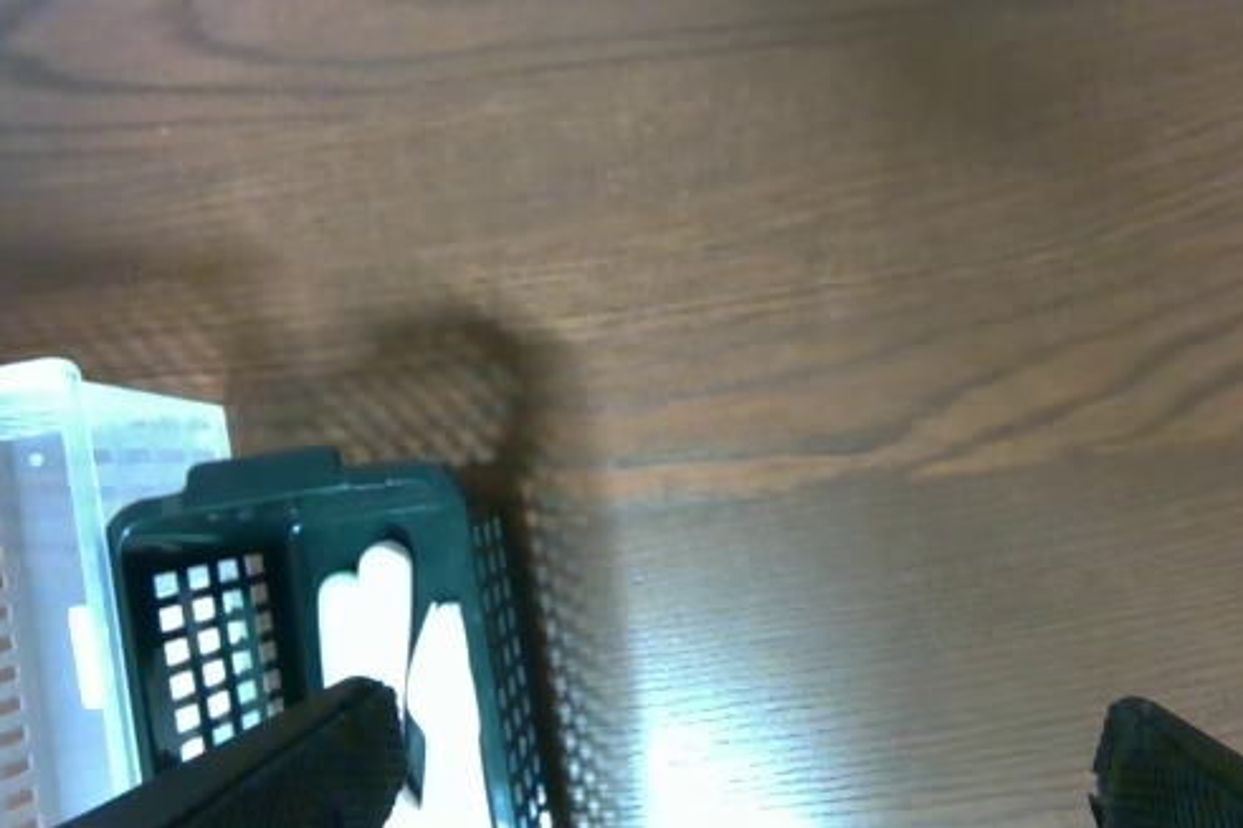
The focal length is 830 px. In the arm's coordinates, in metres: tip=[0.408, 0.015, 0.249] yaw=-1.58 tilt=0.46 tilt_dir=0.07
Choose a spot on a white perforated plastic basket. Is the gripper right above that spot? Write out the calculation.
White perforated plastic basket: pixel (16, 507)
Spot straight below the gripper: (768, 549)
Gap right in the picture ≈ -0.334 m
Gap up in the picture ≈ 0.014 m
Picture right, in the arm's axes = (cos(yaw), sin(yaw)) = (cos(-1.58), sin(-1.58)) = (-0.009, -1.000)
Picture up, in the arm's axes = (-sin(yaw), cos(yaw)) = (1.000, -0.009)
Move = gap right · picture right + gap up · picture up = -0.334 · (-0.009, -1.000) + 0.014 · (1.000, -0.009) = (0.017, 0.334) m
Goal = tip + move = (0.408, 0.015) + (0.017, 0.334) = (0.425, 0.349) m
Length of the move = √(0.017² + 0.334²) = 0.334 m
Lined up (within 0.02 m)? 0.334 ≥ 0.02, so no
